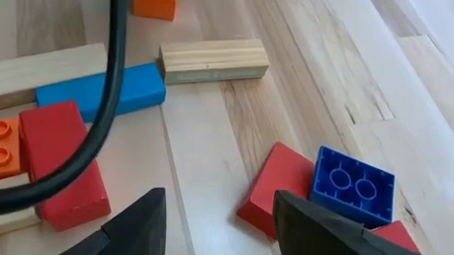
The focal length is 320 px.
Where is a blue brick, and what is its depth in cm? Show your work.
Pixel: (354, 187)
Edges: (314, 173), (392, 206)
Span in pixels = sqrt((392 - 314)**2 + (206 - 173)**2) = 85 px
Actual span ~ 4.8 cm
Depth = focal length * actual span / span in pixels = 320 * 4.8 / 85 = 18.1 cm
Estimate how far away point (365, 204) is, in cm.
18.2
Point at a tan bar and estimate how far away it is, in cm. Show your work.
Pixel: (214, 58)
Edges: (161, 64), (267, 57)
Span in pixels = sqrt((267 - 161)**2 + (64 - 57)**2) = 106 px
Actual span ~ 7.6 cm
Depth = focal length * actual span / span in pixels = 320 * 7.6 / 106 = 22.9 cm
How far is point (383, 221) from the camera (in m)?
0.18
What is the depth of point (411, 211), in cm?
20.9
